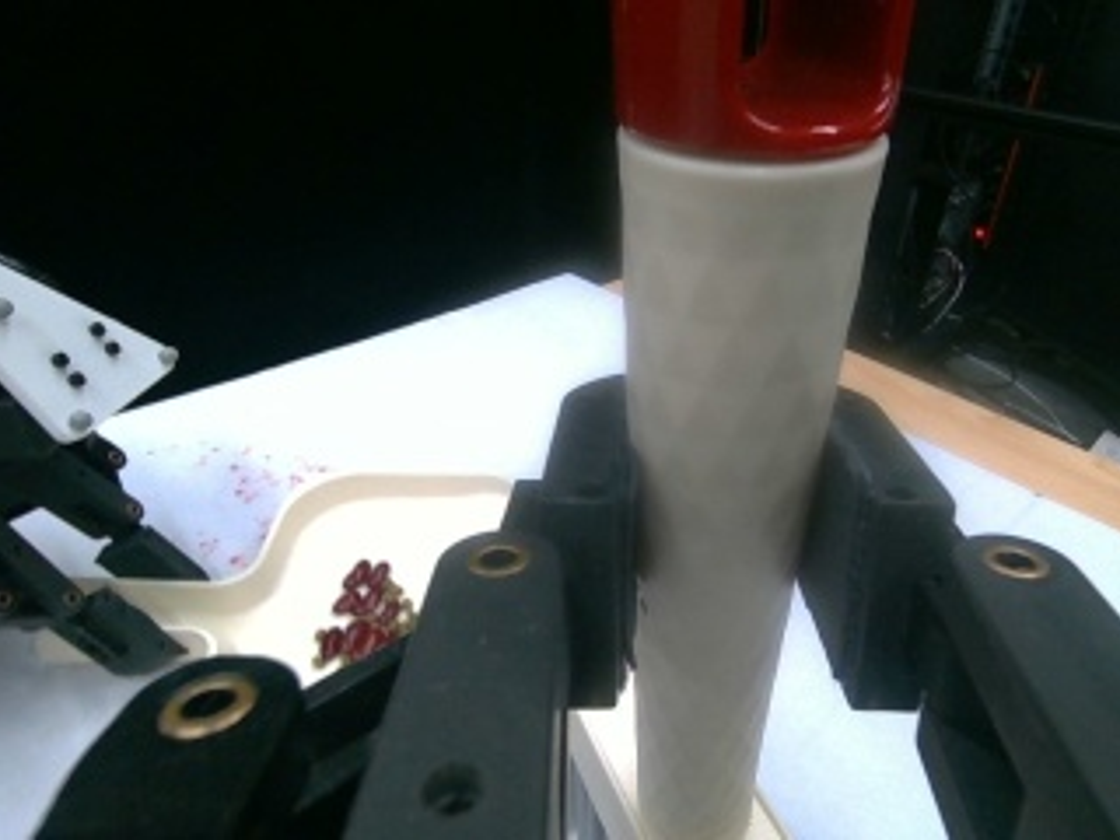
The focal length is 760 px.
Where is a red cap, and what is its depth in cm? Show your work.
Position in the image: (792, 99)
Edges: (617, 78), (897, 78)
Size in the image = 897 - 617 = 280 px
Real size ≈ 2.5 cm
Distance from the camera = focal length × real size / size in the image = 760 × 2.5 / 280 = 6.8 cm
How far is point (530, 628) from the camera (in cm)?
6.4
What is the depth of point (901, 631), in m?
0.081
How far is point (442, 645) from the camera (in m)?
0.061
